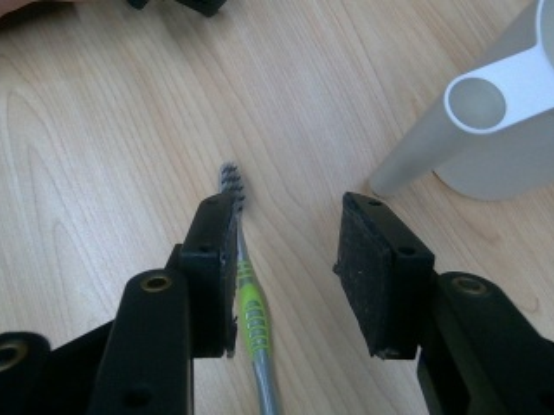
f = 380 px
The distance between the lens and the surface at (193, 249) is 7.5 centimeters.
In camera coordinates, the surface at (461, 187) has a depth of 21.8 centimeters.
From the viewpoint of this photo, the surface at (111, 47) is 23.1 centimeters away.
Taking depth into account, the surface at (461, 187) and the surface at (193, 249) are 18.8 centimeters apart.
